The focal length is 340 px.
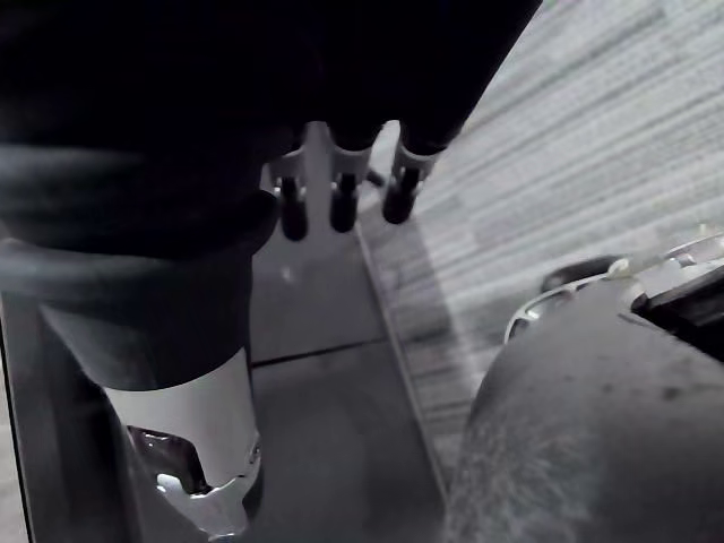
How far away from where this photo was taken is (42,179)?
4.1 centimetres

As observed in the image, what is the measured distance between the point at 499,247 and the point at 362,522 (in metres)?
0.452

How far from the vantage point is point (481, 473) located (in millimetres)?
85

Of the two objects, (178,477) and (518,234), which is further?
(518,234)

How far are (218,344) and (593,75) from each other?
0.647m

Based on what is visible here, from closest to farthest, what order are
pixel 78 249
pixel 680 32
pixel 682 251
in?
pixel 78 249 < pixel 682 251 < pixel 680 32

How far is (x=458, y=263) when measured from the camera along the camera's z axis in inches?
24.17

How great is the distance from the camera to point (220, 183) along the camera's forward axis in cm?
5.1

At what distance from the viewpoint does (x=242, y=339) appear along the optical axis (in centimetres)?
7.5

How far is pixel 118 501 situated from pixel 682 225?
63.3cm

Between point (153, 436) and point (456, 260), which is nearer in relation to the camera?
point (153, 436)

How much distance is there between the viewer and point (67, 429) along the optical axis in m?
0.166

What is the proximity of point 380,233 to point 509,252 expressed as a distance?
25.8cm

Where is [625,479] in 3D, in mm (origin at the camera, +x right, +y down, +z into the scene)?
(53, 38, 65)

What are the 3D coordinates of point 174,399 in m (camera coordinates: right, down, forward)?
(-0.035, 0.022, 0.066)

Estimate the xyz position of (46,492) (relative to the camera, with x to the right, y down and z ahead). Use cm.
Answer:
(-14.0, 9.5, 15.2)

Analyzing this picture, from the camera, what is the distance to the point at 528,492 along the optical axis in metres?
0.072

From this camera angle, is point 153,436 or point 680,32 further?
point 680,32

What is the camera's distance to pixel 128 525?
6.76 inches

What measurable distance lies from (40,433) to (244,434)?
147mm

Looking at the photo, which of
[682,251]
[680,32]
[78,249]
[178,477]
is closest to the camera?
[78,249]

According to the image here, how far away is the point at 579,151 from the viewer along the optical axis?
501 mm

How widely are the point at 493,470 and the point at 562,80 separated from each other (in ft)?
2.053
